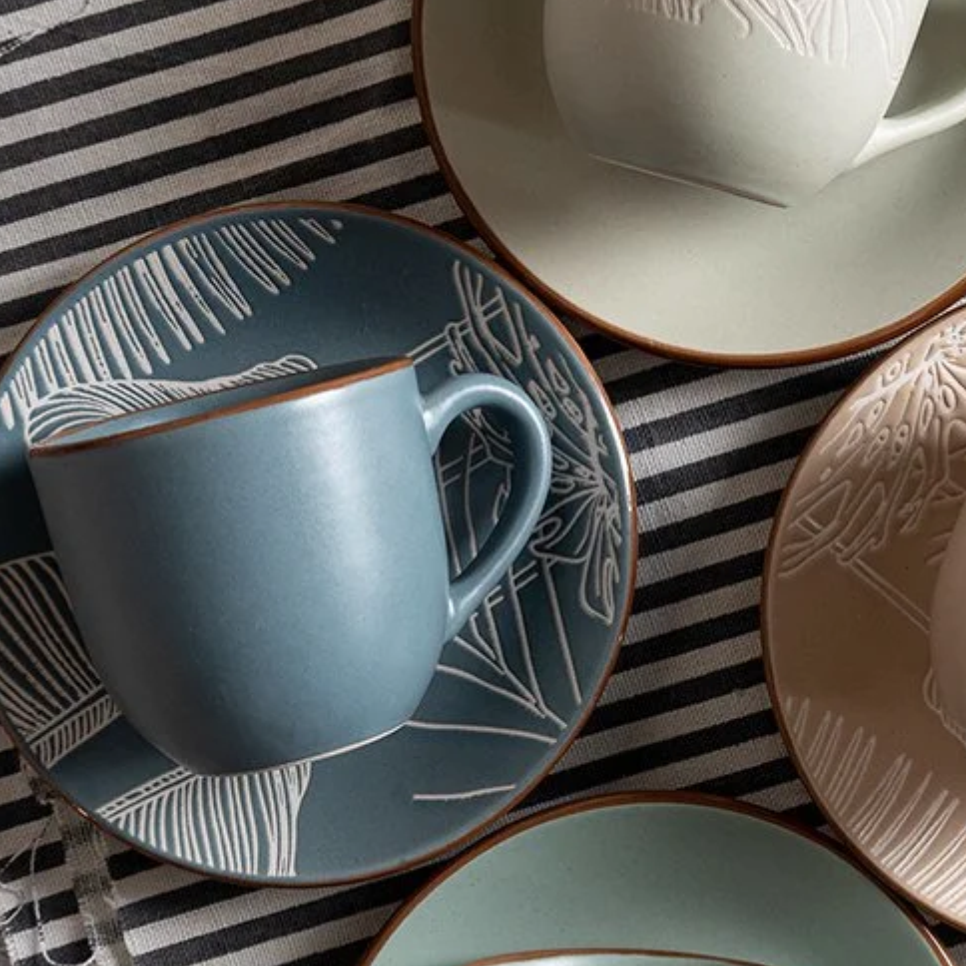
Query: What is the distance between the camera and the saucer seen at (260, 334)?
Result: 58.0 cm
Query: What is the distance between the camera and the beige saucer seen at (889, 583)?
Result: 58.7 cm
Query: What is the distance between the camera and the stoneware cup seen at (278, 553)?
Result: 51.9 cm
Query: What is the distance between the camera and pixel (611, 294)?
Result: 57.8 cm
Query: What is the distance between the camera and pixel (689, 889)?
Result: 59.0 cm
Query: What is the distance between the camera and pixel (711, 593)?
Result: 60.7 cm
